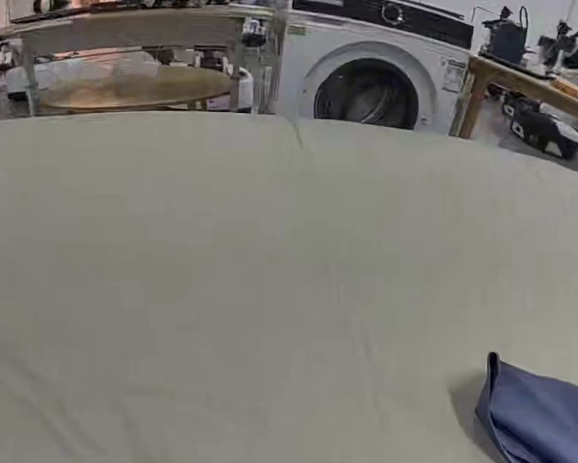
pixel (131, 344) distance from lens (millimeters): 269
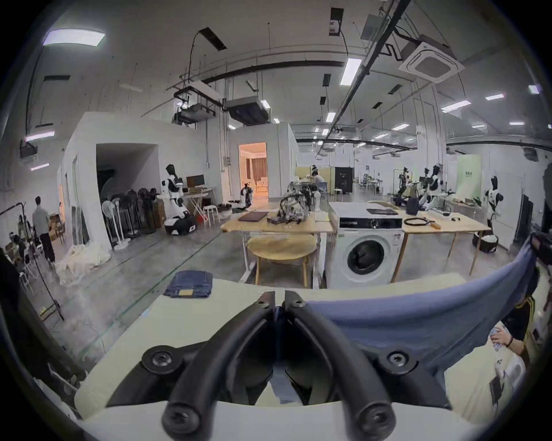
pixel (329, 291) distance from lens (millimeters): 819
